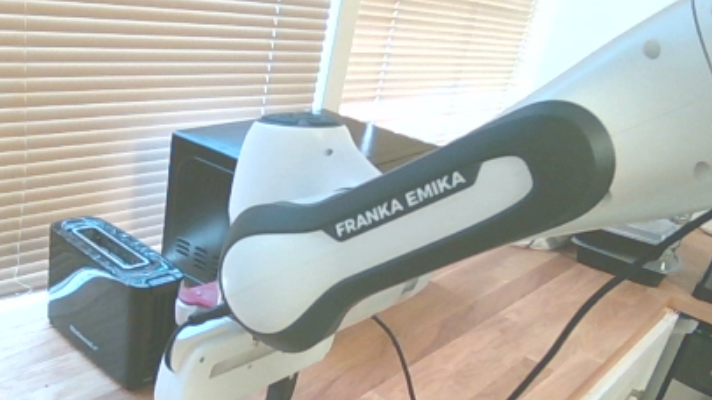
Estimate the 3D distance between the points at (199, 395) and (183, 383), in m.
0.03
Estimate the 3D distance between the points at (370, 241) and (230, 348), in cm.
22.3
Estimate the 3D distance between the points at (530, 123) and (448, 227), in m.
0.07
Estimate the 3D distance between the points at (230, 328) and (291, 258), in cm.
17.9
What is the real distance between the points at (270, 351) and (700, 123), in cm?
39.5
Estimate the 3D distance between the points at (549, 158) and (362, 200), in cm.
10.4
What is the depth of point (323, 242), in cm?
41.7
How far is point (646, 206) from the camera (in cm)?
35.7
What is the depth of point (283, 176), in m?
0.53
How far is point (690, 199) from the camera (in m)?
0.35
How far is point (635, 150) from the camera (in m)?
0.34
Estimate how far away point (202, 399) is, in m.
0.59
